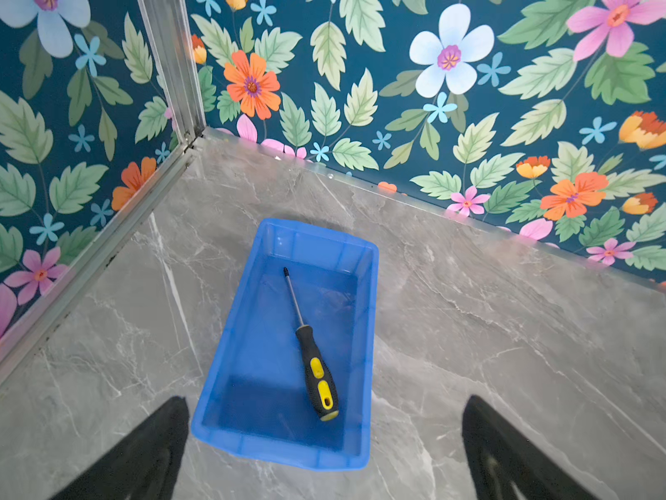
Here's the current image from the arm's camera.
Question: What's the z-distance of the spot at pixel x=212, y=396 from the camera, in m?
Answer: 0.218 m

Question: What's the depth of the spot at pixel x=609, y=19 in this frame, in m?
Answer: 0.283 m

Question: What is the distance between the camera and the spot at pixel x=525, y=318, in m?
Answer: 0.381 m

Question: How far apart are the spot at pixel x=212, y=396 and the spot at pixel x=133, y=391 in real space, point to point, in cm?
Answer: 9.4 cm

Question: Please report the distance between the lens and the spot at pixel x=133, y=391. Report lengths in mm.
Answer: 253 mm

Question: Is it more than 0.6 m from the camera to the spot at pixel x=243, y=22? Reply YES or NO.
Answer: NO

